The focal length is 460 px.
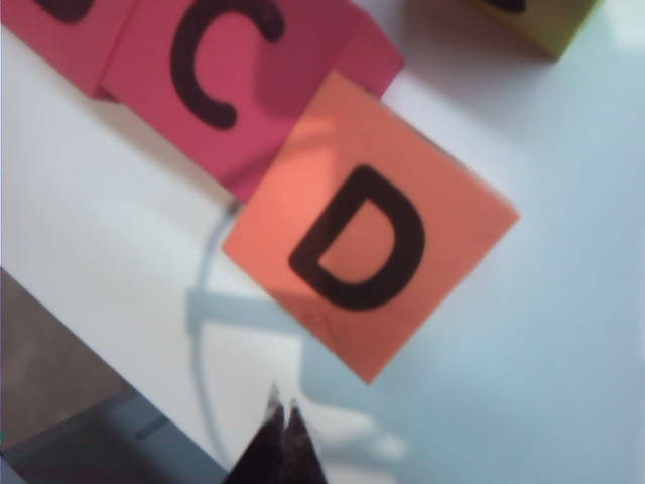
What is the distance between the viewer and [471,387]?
152 mm

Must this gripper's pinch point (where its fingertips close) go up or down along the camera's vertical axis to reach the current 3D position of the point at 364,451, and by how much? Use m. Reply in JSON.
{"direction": "down", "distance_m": 0.040}

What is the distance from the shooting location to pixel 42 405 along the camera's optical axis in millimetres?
1032

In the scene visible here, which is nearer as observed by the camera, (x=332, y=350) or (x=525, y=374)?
(x=332, y=350)

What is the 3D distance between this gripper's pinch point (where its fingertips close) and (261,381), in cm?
8.5

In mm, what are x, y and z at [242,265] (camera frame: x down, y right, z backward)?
(6, -21, -114)

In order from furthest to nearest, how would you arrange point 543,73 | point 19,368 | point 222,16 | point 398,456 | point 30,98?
1. point 19,368
2. point 30,98
3. point 398,456
4. point 543,73
5. point 222,16

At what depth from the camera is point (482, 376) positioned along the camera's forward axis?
0.492 feet

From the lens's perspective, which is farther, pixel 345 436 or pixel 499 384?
pixel 345 436

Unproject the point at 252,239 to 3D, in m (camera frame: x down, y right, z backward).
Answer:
(0.000, -0.019, -0.112)

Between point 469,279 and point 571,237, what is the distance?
0.032 m

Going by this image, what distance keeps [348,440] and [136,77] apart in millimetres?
138

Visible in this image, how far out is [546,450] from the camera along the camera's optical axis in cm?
14.7

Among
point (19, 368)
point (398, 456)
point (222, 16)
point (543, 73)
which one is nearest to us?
point (222, 16)

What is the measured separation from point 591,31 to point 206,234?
0.458 ft

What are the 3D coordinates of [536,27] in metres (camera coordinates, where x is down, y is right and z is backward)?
(-0.054, 0.053, -0.116)

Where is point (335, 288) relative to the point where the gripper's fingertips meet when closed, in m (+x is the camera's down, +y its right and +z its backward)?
(-0.026, 0.010, -0.011)

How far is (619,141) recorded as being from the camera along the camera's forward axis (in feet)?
0.419

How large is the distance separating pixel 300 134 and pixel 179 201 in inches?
3.50

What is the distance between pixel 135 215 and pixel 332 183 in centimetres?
11.2

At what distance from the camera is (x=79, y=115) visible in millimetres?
185

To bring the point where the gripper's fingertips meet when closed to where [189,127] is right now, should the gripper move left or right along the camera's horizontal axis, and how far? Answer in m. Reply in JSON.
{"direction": "left", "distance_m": 0.025}

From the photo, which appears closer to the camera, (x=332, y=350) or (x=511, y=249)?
(x=332, y=350)

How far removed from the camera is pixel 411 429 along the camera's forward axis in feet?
0.526

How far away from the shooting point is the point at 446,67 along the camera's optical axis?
0.455 ft

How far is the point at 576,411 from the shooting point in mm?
142
